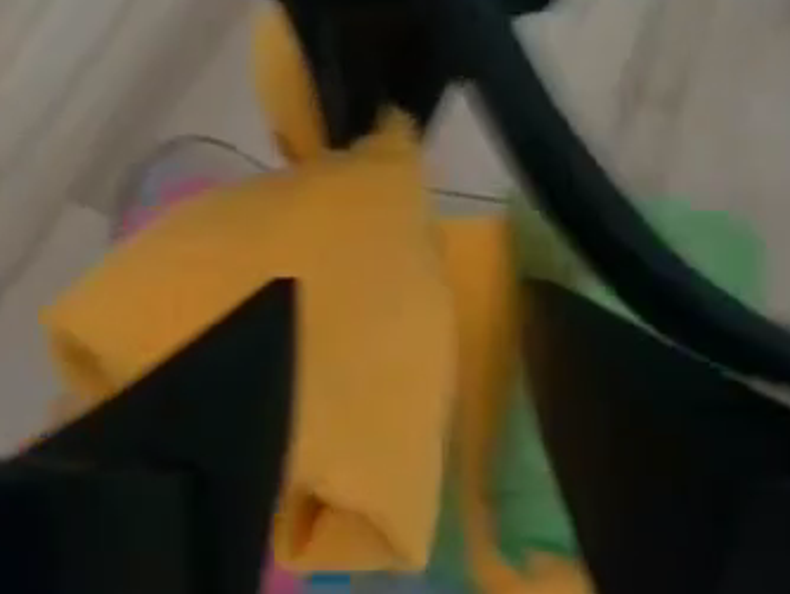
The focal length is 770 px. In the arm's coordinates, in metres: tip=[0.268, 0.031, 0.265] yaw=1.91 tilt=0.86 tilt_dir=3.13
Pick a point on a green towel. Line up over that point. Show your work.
Green towel: pixel (710, 237)
Spot straight below the gripper: (153, 479)
Gap right in the picture ~ 0.202 m
Gap up in the picture ~ 0.091 m
Picture right, in the arm's axes = (cos(yaw), sin(yaw)) = (cos(1.91), sin(1.91)) = (-0.333, 0.943)
Picture up, in the arm's axes = (-sin(yaw), cos(yaw)) = (-0.943, -0.333)
Move = gap right * picture right + gap up * picture up = 0.202 * (-0.333, 0.943) + 0.091 * (-0.943, -0.333) = (-0.153, 0.160) m
New position = tip + move = (0.268, 0.031) + (-0.153, 0.160) = (0.115, 0.191) m
Length of the move = sqrt((-0.153)**2 + 0.160**2) = 0.221 m
Already lined up (within 0.02 m)? 0.221 >= 0.02, so no
